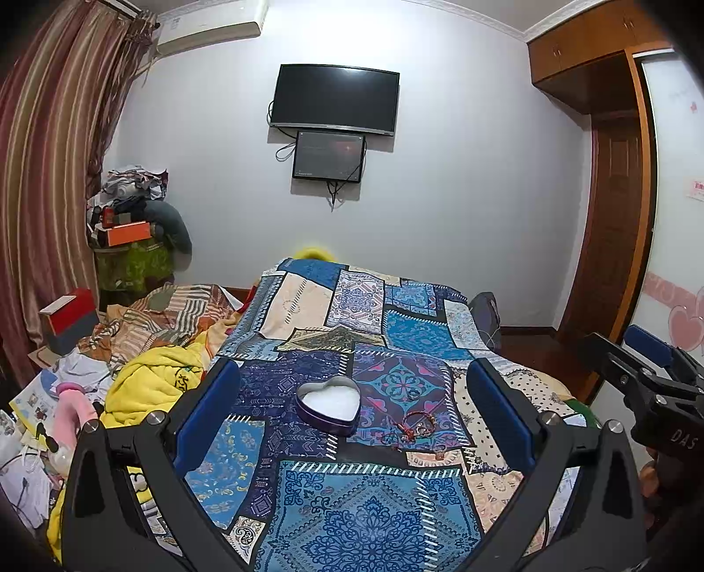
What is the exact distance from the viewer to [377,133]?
1389 mm

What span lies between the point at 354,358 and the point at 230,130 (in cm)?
160.8

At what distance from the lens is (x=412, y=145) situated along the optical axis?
147.4cm

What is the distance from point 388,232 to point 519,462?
64.53 inches

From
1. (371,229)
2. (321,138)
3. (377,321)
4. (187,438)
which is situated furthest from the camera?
(371,229)

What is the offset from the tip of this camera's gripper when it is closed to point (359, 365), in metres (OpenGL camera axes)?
(0.013, -0.120, -0.365)

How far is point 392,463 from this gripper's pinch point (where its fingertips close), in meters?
0.265

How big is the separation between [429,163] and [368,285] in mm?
1017

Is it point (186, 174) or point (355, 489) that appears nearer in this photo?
point (355, 489)

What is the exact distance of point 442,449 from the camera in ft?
1.087

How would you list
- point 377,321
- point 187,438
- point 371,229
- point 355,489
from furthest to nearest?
point 371,229 → point 377,321 → point 355,489 → point 187,438

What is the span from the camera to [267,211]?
1.568 metres

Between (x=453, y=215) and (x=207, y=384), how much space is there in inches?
69.14

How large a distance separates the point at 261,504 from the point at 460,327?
2.642 ft

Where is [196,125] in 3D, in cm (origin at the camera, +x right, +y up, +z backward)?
(-103.1, 104.6, -133.8)

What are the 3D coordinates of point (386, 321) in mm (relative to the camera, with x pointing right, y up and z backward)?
(103, -118, -828)

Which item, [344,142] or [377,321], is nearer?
[377,321]

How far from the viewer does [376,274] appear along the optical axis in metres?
1.040

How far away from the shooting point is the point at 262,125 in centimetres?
138.9

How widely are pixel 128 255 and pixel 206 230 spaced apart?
1.879 feet

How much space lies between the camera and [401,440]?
0.346 m

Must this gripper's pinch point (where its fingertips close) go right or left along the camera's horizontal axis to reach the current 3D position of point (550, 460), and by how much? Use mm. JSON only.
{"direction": "right", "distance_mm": 54}

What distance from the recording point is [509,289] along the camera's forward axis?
181.8 cm

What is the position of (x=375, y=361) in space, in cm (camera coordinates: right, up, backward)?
(4.5, -15.1, -51.3)

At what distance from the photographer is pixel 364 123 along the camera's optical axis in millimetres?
1361

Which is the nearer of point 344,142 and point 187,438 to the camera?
point 187,438

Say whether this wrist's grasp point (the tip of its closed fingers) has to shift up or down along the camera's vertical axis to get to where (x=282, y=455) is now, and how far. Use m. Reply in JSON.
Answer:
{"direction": "down", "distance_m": 0.197}
